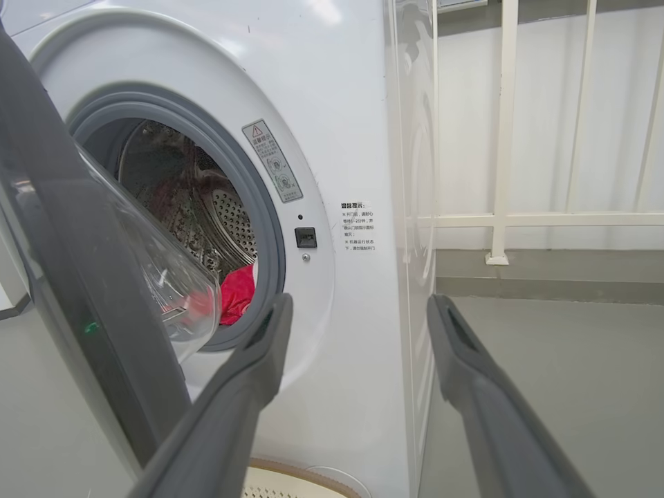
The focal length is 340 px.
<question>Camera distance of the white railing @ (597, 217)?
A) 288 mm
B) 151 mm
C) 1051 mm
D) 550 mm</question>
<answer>C) 1051 mm</answer>
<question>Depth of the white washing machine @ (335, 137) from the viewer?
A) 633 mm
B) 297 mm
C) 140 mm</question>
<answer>B) 297 mm</answer>
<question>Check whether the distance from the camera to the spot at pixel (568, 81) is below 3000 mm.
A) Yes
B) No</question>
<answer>A) Yes</answer>
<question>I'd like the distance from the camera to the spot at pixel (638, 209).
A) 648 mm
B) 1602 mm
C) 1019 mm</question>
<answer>C) 1019 mm</answer>
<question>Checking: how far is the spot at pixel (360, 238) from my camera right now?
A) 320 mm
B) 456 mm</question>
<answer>A) 320 mm</answer>
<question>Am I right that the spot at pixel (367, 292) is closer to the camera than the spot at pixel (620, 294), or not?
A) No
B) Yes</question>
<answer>B) Yes</answer>
